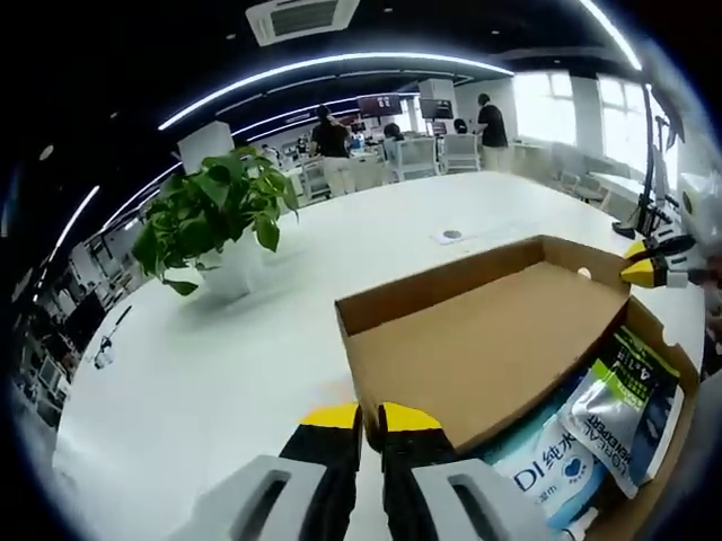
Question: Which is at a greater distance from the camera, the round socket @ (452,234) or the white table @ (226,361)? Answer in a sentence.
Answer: It would be the round socket.

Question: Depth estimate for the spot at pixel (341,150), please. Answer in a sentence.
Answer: The camera is 228.1 cm from the spot at pixel (341,150).

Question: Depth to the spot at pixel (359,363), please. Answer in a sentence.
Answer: I'd say 19.8 cm.

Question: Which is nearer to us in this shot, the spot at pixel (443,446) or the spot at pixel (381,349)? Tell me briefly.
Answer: The spot at pixel (443,446), I think.

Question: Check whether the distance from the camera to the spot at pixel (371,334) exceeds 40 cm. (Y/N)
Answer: N

